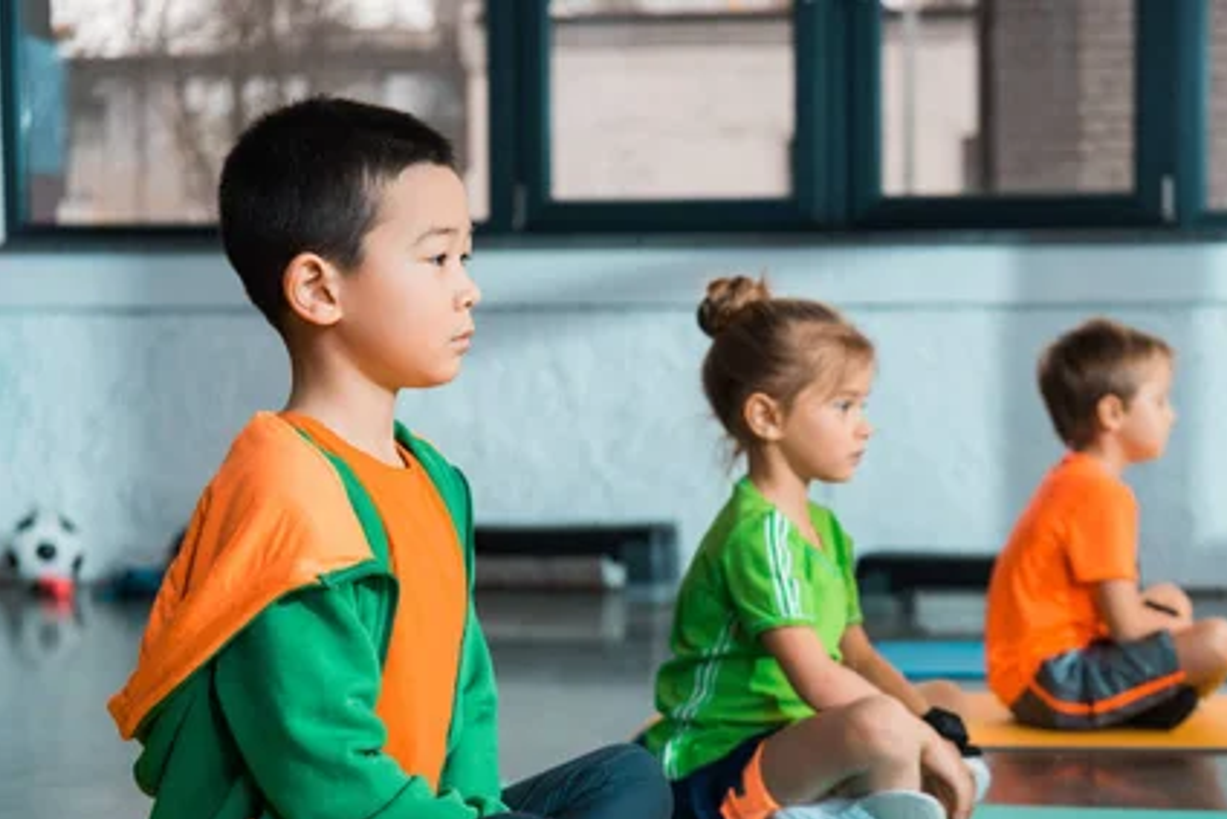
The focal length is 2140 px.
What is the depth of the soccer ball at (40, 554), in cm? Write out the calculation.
Edges: (60, 511), (33, 589)
Actual size ≈ 22.0 cm
Apparent size = √((60 - 33)² + (589 - 511)²) = 83 px
Distance from the camera = focal length × actual size / apparent size = 2140 × 22.0 / 83 = 567.2 cm
